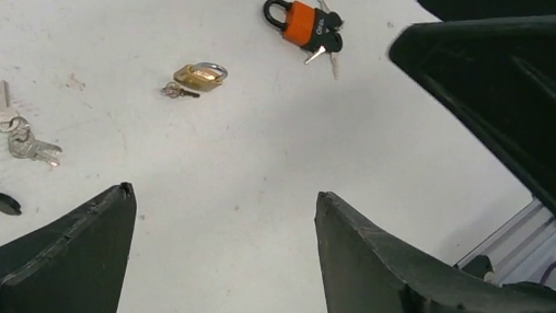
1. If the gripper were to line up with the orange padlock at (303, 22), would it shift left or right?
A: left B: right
B
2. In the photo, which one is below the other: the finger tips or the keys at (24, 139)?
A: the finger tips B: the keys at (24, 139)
A
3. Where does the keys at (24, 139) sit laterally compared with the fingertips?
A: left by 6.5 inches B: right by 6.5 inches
A
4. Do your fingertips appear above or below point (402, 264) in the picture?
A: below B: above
B
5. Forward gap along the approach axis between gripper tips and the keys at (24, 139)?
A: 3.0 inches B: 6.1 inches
B
